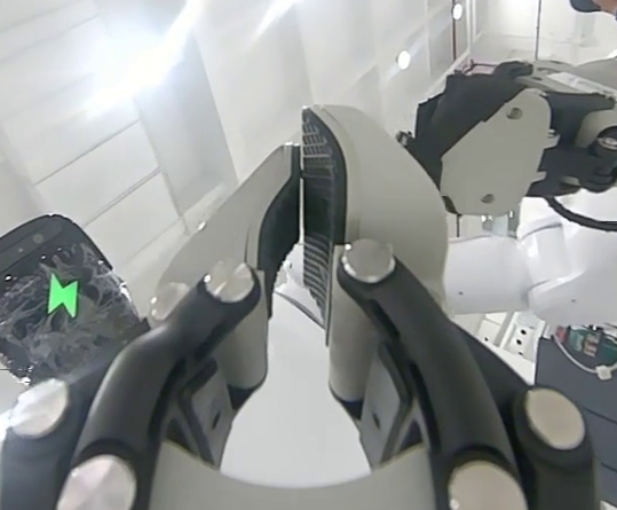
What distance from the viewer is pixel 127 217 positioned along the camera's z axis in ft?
17.451

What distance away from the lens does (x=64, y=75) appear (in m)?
4.280

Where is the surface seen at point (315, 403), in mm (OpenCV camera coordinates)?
(4, 114, 459)

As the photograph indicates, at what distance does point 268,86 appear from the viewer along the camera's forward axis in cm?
572.9

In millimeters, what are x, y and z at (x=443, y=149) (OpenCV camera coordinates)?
(56, -46, 209)

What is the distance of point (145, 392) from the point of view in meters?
0.075

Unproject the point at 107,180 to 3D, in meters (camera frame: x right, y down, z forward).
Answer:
(-2.031, -0.788, 5.018)

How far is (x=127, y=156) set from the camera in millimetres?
5046

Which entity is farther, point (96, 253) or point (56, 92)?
point (56, 92)

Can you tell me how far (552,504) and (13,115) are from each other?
16.404ft

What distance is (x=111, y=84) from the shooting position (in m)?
4.596

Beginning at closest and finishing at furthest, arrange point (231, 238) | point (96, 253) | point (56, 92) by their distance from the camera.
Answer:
point (231, 238) → point (96, 253) → point (56, 92)

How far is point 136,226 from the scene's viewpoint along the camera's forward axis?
544.6cm

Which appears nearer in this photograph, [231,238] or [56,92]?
[231,238]

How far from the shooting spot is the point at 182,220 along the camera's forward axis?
588.4cm

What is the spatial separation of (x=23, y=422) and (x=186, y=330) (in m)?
0.024

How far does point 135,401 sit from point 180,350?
0.011 m

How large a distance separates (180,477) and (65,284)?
2.002ft

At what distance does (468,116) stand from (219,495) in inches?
7.14

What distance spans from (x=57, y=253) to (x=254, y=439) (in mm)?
355

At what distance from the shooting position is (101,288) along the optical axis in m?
0.632

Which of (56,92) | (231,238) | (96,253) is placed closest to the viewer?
(231,238)
